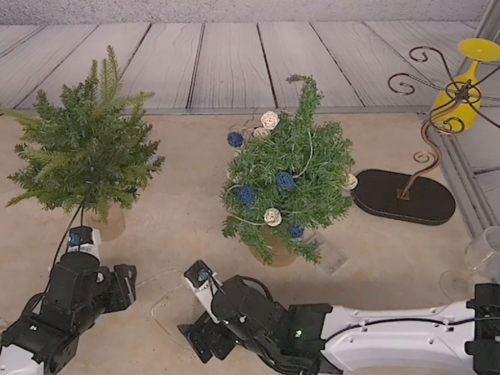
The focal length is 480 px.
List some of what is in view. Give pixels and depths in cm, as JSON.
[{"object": "small christmas tree wooden base", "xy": [272, 246], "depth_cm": 83.5}, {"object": "black scroll wire stand", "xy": [463, 100], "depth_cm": 82.2}, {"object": "clear plastic wine glass", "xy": [494, 250], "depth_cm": 77.5}, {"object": "left fern tree wooden base", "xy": [90, 147], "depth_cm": 72.2}, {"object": "yellow plastic goblet", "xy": [456, 106], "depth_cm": 84.0}]
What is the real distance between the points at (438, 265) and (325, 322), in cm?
48.7
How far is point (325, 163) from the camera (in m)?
0.751
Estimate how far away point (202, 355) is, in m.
0.737
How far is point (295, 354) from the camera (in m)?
0.595
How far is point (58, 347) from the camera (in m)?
0.604
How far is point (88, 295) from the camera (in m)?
0.676
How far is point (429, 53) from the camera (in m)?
0.890
